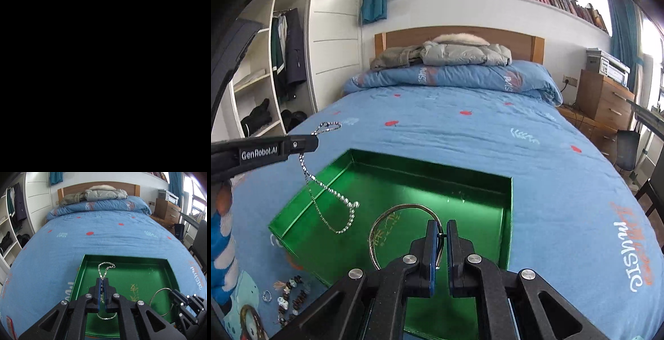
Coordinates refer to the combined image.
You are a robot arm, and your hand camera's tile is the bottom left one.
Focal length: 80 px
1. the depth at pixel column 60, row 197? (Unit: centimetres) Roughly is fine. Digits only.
101
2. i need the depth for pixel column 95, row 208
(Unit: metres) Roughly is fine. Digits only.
0.85
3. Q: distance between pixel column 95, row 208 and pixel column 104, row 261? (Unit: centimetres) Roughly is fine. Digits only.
89
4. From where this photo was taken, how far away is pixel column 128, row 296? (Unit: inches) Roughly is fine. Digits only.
7
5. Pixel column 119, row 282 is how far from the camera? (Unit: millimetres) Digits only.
210
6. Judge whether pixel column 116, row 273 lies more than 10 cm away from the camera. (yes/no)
yes
